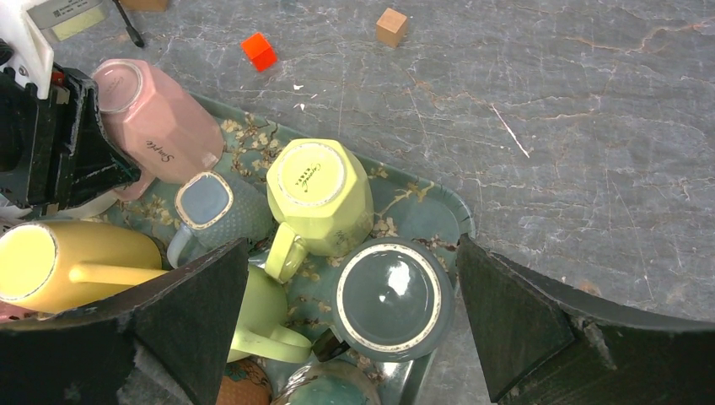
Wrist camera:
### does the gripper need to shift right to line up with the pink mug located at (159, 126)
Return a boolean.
false

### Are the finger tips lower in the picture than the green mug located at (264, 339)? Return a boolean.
False.

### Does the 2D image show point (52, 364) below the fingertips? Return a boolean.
True.

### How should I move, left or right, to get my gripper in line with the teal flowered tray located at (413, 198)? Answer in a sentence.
Horizontally, the teal flowered tray is offset from the gripper to the right.

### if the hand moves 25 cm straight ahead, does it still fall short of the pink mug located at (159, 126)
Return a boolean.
false

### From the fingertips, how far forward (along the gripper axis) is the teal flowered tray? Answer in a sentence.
Counting only the direction the gripper points, the teal flowered tray is ahead of the jaw tips by 14.8 cm.

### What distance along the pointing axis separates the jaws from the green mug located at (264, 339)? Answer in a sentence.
The axial distance from the jaws to the green mug located at (264, 339) is 0.6 cm.

